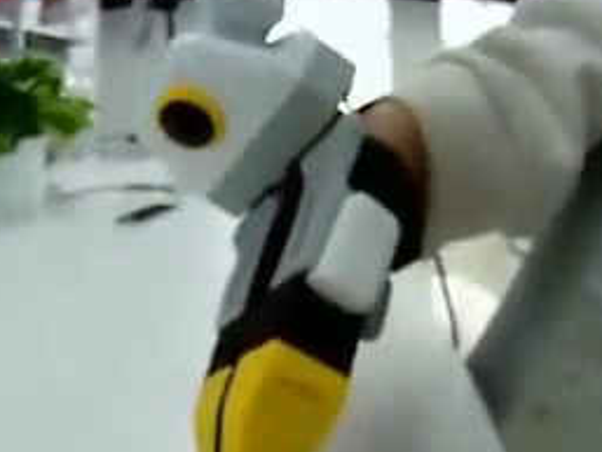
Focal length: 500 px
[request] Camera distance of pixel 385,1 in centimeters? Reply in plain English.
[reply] From the look of it, pixel 385,1 is 466.6 cm from the camera.
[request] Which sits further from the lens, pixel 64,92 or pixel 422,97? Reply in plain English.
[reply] Comparing pixel 64,92 and pixel 422,97, the more distant object is pixel 64,92.
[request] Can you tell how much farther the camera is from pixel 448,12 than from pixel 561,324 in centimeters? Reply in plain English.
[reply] The range offset of pixel 448,12 beyond pixel 561,324 is 442.3 cm.
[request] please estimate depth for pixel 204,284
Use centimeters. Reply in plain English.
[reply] The camera is separated from pixel 204,284 by 39.0 cm.
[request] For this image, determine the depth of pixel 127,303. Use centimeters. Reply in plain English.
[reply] The estimated depth of pixel 127,303 from the camera is 34.4 cm.
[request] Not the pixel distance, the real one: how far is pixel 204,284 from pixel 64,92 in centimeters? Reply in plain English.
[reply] Pixel 204,284 and pixel 64,92 sit about 53.1 cm from each other.
